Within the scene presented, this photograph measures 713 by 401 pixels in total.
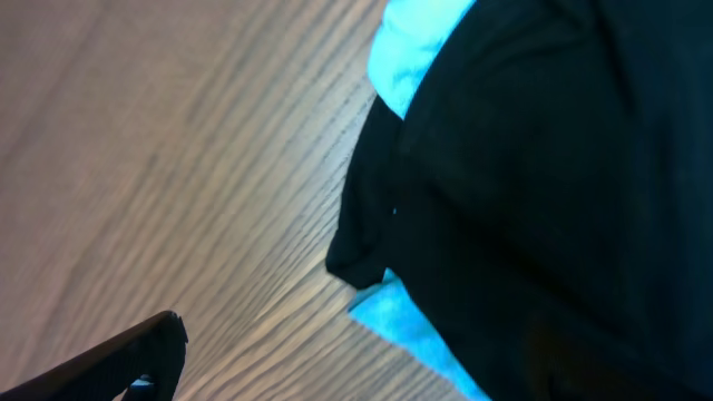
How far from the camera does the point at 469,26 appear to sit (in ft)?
0.546

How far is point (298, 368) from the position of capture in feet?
0.707

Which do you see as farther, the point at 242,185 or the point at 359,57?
the point at 242,185

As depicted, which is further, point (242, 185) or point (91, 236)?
point (91, 236)

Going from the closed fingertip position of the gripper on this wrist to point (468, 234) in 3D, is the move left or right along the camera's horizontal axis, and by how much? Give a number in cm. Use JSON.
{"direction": "right", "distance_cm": 5.6}

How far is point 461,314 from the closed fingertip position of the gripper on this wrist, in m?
0.097

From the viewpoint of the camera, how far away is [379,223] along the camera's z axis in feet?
0.613

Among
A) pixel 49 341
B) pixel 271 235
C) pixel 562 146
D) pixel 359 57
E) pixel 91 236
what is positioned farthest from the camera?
pixel 49 341

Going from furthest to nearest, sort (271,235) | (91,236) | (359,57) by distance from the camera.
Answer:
(91,236)
(271,235)
(359,57)

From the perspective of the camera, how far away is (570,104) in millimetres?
161

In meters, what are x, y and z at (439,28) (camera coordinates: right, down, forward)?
(0.041, -0.080, 0.169)

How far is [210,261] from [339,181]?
3.87 inches

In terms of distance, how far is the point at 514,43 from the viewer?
0.164 metres

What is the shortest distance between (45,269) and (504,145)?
12.53 inches

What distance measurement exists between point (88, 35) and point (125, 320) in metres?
0.189

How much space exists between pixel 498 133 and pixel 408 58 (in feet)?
0.182

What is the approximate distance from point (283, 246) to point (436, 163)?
3.87 inches

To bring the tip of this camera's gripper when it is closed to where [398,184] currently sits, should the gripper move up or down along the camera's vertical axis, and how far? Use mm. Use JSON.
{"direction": "up", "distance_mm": 42}

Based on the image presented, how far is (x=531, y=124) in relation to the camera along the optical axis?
6.52 inches

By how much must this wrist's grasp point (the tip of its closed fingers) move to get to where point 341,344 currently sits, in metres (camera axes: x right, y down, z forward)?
(-0.007, 0.049, 0.112)

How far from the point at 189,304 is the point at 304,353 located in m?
0.082

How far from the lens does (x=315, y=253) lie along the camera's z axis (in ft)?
0.673

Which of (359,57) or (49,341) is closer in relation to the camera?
(359,57)

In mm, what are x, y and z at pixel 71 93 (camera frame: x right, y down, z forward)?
(-187, -70, 237)

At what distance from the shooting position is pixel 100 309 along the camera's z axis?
9.89 inches

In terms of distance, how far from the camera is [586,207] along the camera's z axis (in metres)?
0.164

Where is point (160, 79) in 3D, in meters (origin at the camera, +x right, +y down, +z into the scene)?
(-0.117, -0.073, 0.219)
